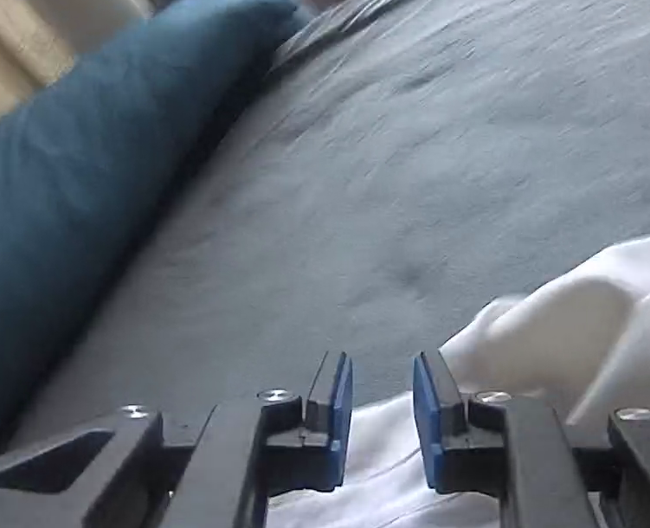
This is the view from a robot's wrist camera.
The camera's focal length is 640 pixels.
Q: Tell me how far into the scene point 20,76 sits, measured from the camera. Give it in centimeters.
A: 125.3 cm
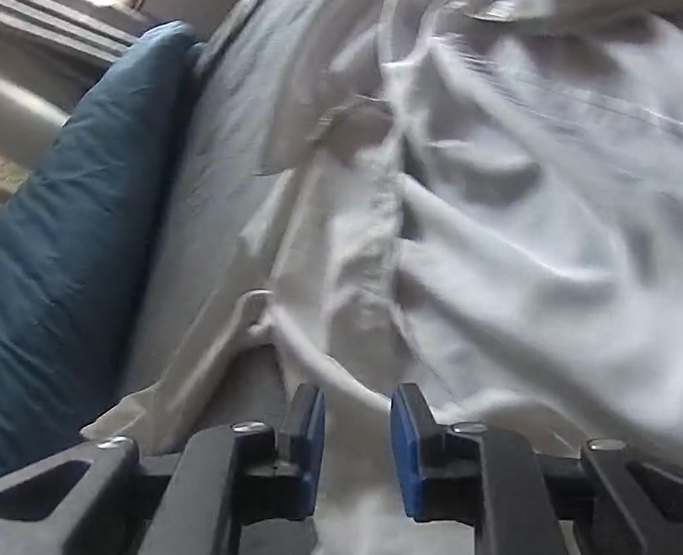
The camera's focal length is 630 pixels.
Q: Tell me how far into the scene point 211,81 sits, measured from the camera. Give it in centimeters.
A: 103.7 cm
